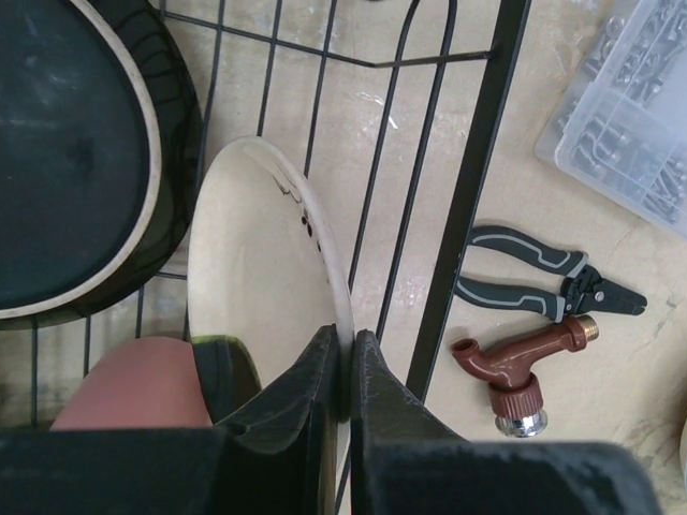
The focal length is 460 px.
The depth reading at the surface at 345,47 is 261 mm.
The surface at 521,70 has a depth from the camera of 280 mm.
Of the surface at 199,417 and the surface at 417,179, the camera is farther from the surface at 417,179.
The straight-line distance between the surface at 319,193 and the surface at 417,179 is 61 mm.
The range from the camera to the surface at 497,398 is 328 mm.
